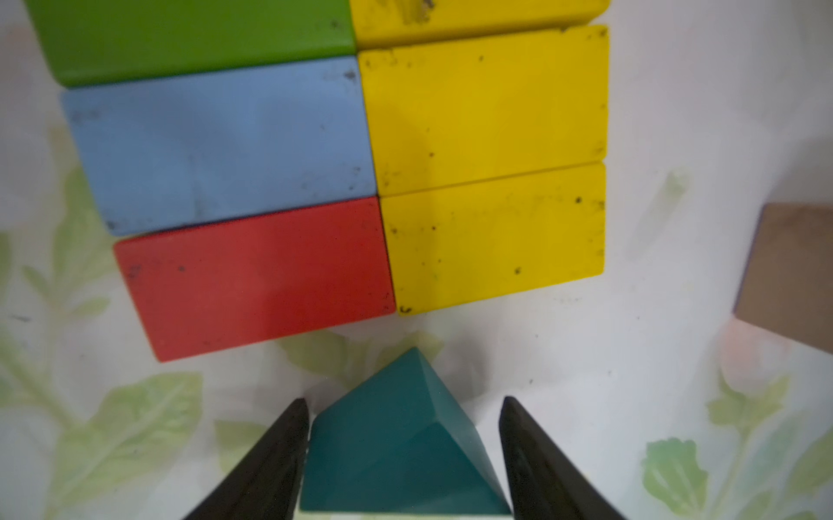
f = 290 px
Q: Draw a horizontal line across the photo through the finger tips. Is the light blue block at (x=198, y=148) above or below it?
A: The light blue block at (x=198, y=148) appears above the finger tips in the photo.
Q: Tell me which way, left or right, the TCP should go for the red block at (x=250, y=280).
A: For the red block at (x=250, y=280), it's left.
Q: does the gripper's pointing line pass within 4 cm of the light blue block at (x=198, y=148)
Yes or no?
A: No.
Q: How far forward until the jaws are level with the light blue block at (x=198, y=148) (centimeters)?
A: It's 0.5 cm.
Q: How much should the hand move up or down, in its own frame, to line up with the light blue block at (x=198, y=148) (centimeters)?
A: The gripper should go 7.8 cm up.
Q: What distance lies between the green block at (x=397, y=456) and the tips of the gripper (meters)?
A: 0.024 m, roughly.
